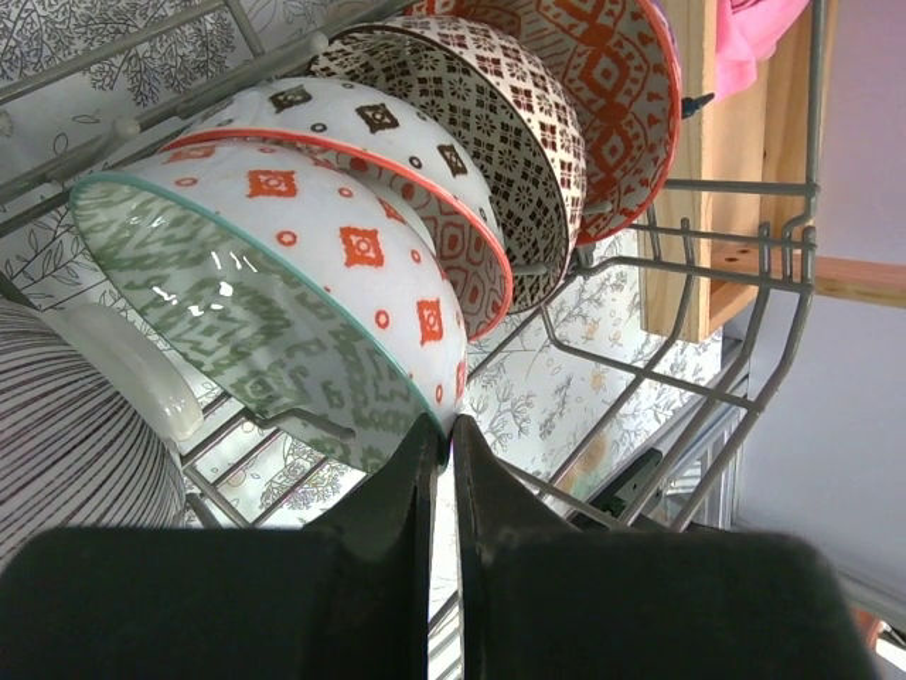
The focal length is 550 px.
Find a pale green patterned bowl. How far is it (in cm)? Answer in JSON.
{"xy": [269, 303], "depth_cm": 18.9}
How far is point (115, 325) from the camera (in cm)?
15.0
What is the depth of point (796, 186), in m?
0.24
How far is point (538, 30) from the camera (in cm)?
22.7
